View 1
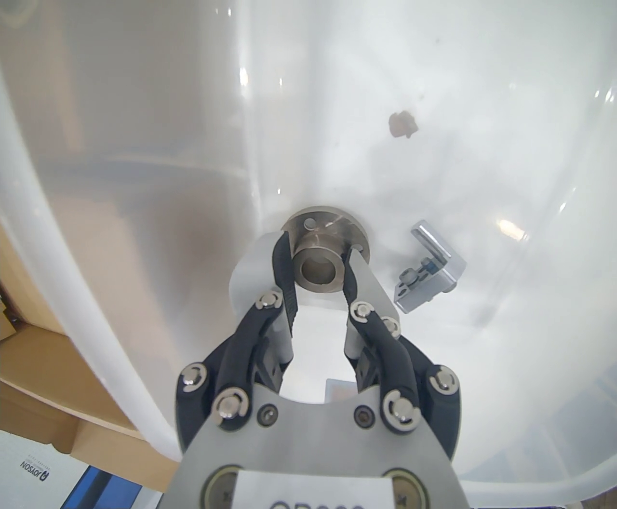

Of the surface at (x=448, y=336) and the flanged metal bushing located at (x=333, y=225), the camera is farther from the surface at (x=448, y=336).
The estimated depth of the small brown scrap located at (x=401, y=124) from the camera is 0.105m.
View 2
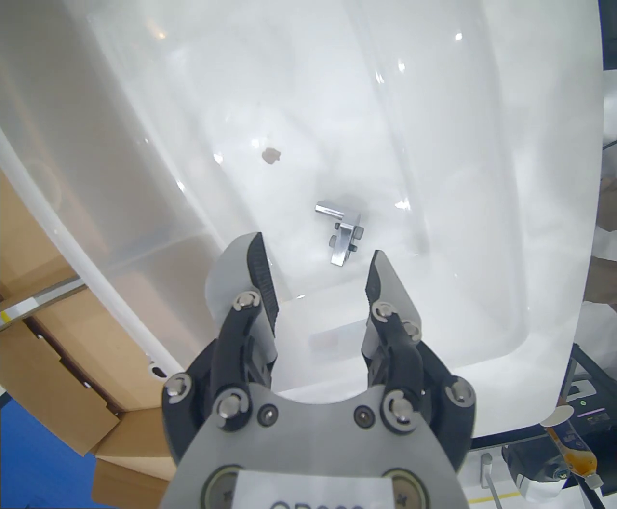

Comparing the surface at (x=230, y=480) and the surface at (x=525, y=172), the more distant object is the surface at (x=525, y=172).
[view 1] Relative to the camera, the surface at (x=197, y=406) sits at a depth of 0.066m.
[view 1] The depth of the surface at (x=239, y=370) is 0.071m.
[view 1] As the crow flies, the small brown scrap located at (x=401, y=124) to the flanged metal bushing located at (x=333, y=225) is 0.057m.
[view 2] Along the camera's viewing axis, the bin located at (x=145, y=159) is 0.158m out.
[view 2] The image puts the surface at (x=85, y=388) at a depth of 0.299m.
